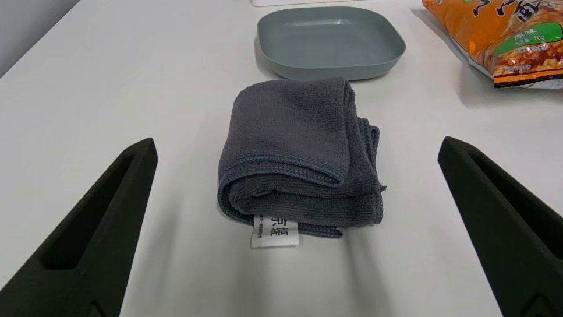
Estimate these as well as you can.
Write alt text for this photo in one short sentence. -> A folded dark grey towel lies on a white table between two black gripper fingers.
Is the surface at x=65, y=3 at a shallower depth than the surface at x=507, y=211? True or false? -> false
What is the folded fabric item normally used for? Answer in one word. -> Drying
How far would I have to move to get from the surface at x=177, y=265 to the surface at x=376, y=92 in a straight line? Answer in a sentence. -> From the surface at x=177, y=265 to the surface at x=376, y=92 it is 21.9cm.
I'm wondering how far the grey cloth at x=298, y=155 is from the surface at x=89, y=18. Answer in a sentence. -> A string stretched from the surface at x=89, y=18 to the grey cloth at x=298, y=155 would measure 40.1cm.
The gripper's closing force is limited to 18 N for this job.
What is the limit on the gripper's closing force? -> The closing force is limited to 18 N.
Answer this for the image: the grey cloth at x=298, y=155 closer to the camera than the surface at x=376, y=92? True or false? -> true
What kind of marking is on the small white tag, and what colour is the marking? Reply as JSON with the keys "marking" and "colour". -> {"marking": "printed characters", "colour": "black"}
